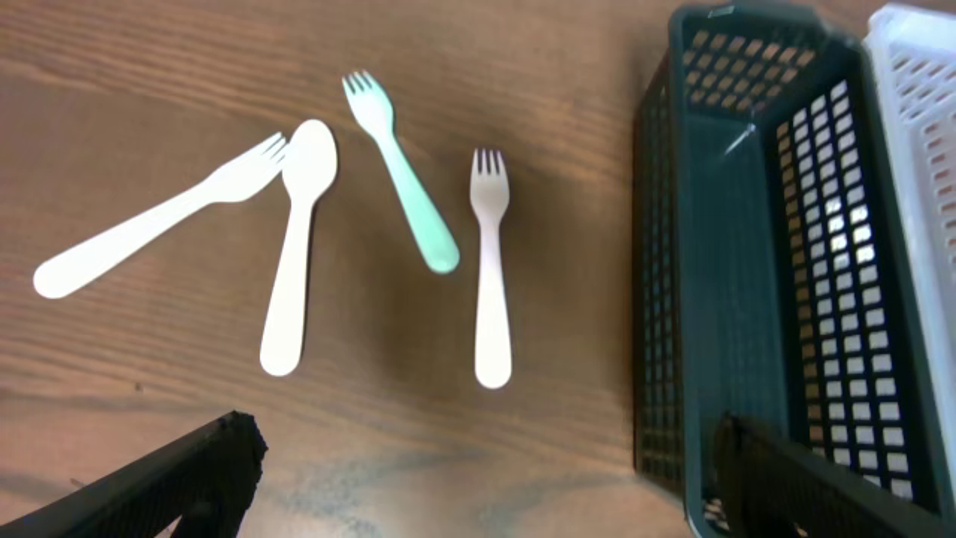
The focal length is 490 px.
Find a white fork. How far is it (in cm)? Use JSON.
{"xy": [489, 177], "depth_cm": 33.0}
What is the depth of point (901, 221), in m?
0.258
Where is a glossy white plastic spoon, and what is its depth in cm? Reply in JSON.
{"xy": [309, 165], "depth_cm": 31.5}
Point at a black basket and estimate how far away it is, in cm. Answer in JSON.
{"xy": [778, 341], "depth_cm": 32.1}
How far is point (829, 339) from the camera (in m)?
0.284
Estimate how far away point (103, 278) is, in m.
0.282
